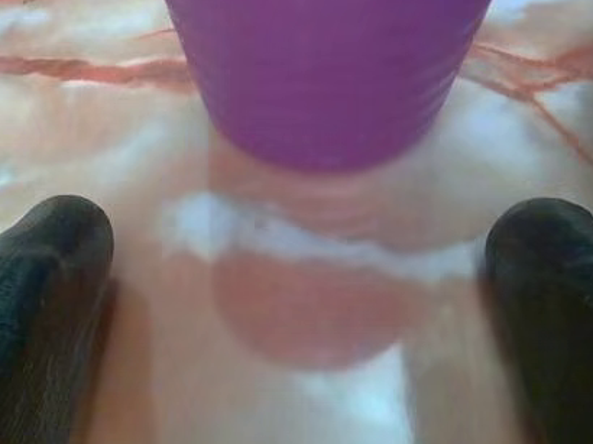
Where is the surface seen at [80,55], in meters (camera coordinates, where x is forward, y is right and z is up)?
(0.145, -0.055, 0.043)

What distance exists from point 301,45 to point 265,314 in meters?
0.046

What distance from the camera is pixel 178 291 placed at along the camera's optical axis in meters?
0.106

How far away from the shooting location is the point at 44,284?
0.072 meters

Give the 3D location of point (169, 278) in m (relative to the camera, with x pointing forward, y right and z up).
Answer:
(0.108, -0.024, -0.010)

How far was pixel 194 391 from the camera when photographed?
0.096 m

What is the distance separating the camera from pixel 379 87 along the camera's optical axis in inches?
3.76

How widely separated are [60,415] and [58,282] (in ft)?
0.060

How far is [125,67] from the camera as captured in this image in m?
0.140

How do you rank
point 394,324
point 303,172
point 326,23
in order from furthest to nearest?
point 303,172, point 394,324, point 326,23

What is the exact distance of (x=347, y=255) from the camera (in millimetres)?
110

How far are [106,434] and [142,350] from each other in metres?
0.015

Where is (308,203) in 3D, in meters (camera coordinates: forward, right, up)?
(0.117, 0.002, 0.004)

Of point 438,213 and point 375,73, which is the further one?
point 438,213

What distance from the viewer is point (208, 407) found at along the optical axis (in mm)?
94

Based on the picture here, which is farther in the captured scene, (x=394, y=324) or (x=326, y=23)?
(x=394, y=324)

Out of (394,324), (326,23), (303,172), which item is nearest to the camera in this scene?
(326,23)

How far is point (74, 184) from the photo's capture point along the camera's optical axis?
0.120m

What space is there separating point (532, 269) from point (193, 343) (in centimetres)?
5.5

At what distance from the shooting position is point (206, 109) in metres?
0.127

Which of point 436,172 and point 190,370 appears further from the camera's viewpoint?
point 436,172

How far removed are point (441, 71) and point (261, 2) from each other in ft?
0.126
